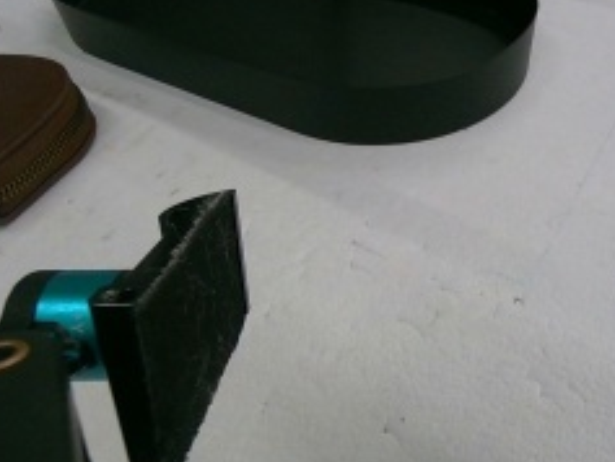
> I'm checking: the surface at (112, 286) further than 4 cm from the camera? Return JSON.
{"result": true}
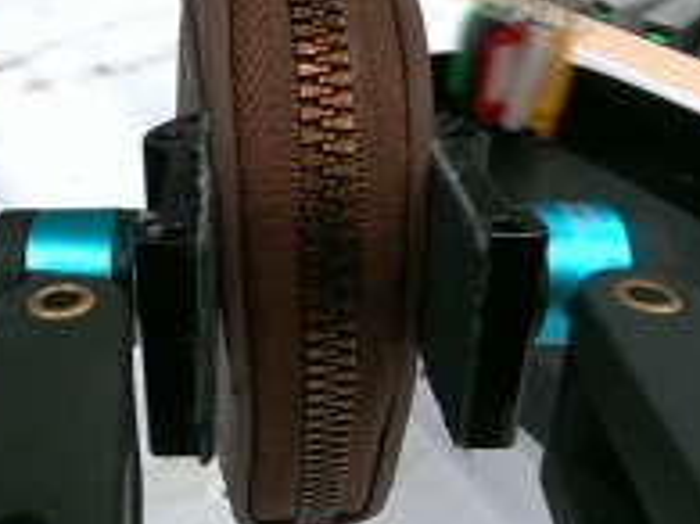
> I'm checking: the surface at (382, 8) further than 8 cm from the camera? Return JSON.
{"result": true}
